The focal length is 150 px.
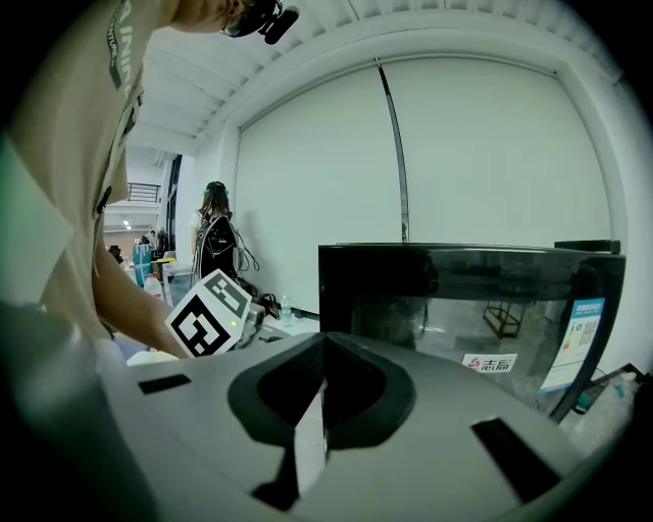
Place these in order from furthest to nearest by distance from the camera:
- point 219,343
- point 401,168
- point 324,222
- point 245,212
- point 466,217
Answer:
point 245,212 > point 324,222 > point 401,168 > point 466,217 > point 219,343

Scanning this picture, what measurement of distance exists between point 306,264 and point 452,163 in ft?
3.851

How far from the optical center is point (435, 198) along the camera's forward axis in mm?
743

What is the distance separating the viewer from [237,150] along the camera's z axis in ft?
4.950

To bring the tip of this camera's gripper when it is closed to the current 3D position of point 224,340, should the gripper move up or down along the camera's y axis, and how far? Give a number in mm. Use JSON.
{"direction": "down", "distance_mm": 28}

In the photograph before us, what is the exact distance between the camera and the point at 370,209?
905mm

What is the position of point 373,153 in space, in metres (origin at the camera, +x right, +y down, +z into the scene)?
(0.299, -0.667, 0.853)

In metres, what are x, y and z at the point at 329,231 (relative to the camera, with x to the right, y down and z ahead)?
(0.013, -0.177, 1.051)

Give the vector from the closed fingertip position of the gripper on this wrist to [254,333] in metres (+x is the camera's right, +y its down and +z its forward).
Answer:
(-0.087, 0.046, 0.070)

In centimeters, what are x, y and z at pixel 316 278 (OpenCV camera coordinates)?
(-7.6, 15.8, 112.7)

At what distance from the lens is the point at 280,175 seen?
1.218 metres

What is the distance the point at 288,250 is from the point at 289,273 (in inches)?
7.70

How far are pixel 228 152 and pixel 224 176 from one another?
0.326m

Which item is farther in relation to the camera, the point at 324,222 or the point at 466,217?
the point at 324,222

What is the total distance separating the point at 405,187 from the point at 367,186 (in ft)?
0.756

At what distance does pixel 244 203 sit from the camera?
148.2 cm

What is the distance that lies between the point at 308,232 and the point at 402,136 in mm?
926

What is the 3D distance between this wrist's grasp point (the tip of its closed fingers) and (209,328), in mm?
113

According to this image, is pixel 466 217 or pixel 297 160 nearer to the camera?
pixel 466 217

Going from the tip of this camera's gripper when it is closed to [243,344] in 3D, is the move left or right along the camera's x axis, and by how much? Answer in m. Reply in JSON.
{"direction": "left", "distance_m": 0.089}

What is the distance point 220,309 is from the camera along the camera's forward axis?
14.0 cm

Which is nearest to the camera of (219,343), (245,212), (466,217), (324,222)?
(219,343)

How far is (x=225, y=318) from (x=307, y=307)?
111.2cm

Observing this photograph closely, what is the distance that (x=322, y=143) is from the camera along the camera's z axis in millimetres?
1007

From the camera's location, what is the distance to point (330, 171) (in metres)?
1.005

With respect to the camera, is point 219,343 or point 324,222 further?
point 324,222

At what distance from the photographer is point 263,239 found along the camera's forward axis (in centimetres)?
136.6
